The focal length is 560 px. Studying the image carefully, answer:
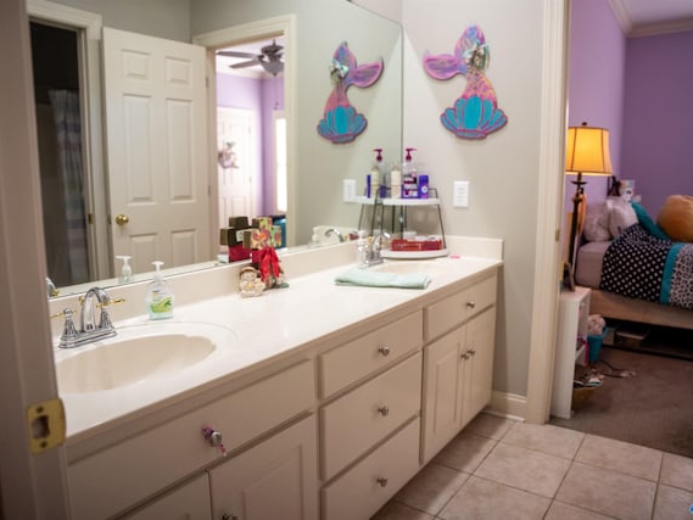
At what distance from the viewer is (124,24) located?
1.56 meters

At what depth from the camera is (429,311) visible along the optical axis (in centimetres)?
201

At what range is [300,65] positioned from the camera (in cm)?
227

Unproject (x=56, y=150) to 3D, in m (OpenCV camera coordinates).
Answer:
(-0.74, -0.28, 1.44)

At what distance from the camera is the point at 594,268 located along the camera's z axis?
159 inches

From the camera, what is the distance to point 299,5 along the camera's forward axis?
2.22 metres

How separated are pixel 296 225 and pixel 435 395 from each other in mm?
869

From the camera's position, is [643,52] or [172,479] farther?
[643,52]

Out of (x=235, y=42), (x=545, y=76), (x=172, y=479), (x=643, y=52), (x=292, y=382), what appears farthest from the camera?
(x=643, y=52)

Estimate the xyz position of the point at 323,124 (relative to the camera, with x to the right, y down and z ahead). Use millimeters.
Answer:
(-102, -594, 2467)

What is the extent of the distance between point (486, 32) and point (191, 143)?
150cm

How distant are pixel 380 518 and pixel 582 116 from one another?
11.7 ft

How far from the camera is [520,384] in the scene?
8.86 ft

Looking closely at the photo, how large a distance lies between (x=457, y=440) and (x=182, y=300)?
4.71 feet

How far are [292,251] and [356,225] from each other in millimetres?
552

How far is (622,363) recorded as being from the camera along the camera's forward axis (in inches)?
139

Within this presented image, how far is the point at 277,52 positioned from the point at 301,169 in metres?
0.46

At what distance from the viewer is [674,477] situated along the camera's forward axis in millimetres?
2202

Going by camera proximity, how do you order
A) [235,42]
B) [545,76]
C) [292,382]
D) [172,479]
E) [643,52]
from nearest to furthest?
[172,479], [292,382], [235,42], [545,76], [643,52]

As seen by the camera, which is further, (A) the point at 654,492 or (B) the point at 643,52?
(B) the point at 643,52

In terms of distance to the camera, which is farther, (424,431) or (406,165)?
(406,165)

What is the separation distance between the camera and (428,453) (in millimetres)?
2119

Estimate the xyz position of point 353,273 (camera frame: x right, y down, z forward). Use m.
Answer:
(0.03, 0.05, 2.14)
